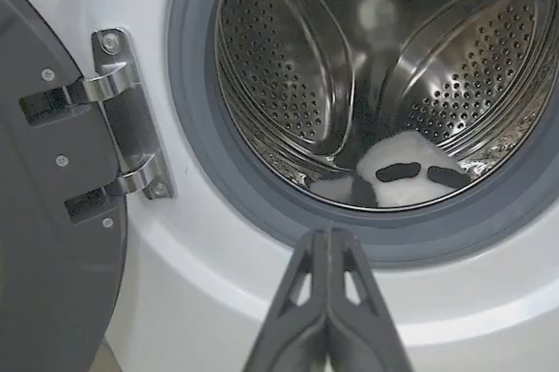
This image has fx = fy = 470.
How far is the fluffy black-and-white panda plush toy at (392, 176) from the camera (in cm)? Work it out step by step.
Actual size ~ 14.6 cm
Edges: (333, 201), (445, 154)
Size in pixels = sqrt((445 - 333)**2 + (201 - 154)**2) = 121 px
Depth = focal length * actual size / size in pixels = 470 * 14.6 / 121 = 56.7 cm
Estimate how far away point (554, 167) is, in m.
0.381
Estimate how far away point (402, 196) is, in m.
0.533
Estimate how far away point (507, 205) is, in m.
0.403
